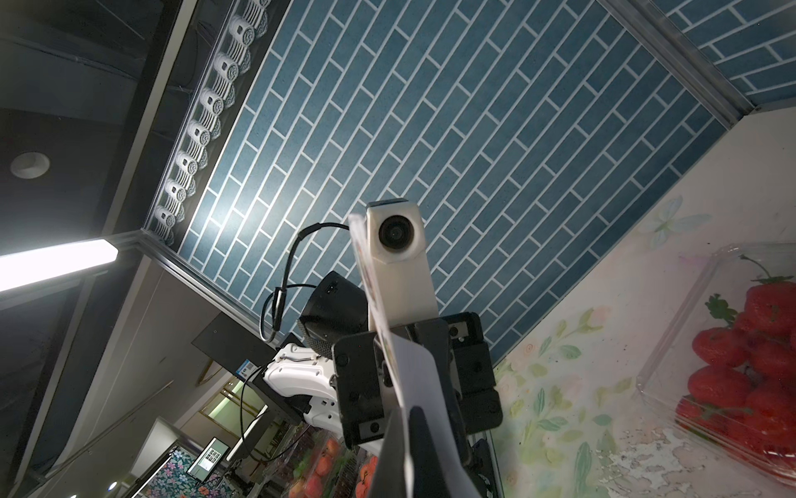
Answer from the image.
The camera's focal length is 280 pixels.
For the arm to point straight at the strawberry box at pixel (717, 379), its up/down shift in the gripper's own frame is 4.9 inches down.
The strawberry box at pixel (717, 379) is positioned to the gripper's right.
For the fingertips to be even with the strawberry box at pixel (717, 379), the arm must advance 5.0 inches.
